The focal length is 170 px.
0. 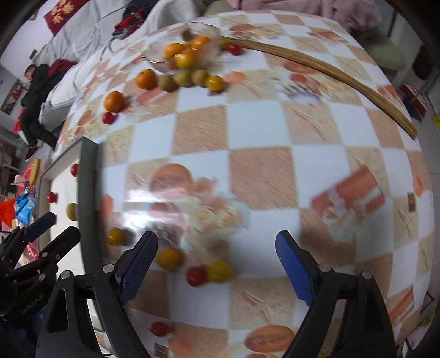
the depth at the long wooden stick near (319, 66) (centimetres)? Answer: 16.3
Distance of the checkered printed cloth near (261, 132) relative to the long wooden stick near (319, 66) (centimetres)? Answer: 15.4
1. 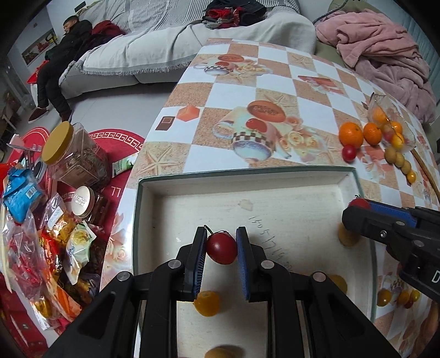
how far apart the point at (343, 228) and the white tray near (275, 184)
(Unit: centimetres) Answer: 8.5
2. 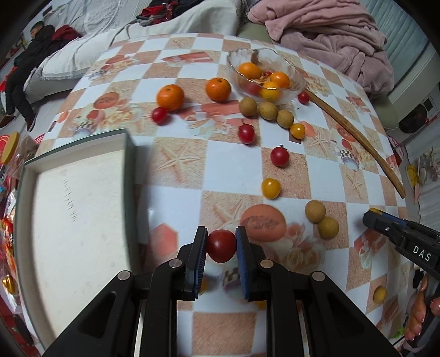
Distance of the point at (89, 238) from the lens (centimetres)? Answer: 13.8
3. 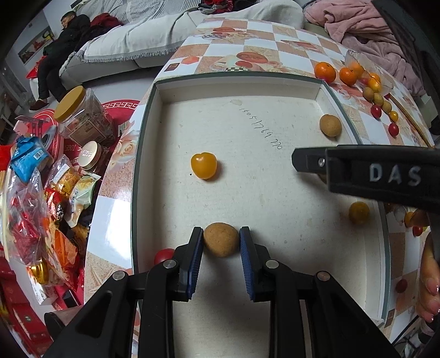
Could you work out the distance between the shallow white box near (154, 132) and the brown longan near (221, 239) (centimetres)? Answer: 12.2
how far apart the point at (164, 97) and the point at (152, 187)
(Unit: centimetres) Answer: 11.1
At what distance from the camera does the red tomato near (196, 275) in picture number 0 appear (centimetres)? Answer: 13.5
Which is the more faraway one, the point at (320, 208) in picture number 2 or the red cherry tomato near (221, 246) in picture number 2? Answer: point at (320, 208) in picture number 2
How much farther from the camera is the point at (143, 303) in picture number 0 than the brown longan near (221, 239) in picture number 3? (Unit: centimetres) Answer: 4.7
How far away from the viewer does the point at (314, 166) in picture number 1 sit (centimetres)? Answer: 13.7
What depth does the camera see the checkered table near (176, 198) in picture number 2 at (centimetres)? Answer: 17.0
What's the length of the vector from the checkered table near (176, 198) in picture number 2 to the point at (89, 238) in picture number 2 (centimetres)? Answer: 11.2
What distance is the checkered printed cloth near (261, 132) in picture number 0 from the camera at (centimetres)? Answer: 16.9
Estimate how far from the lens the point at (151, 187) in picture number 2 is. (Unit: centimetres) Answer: 17.1
